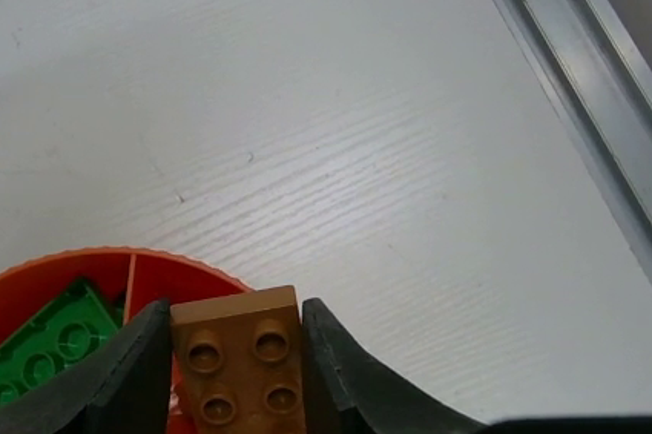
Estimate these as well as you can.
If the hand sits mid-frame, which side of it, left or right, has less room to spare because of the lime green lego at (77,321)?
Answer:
Left
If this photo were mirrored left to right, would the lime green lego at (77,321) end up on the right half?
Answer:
Yes
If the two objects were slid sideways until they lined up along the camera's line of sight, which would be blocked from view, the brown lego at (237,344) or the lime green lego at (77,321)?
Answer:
The lime green lego
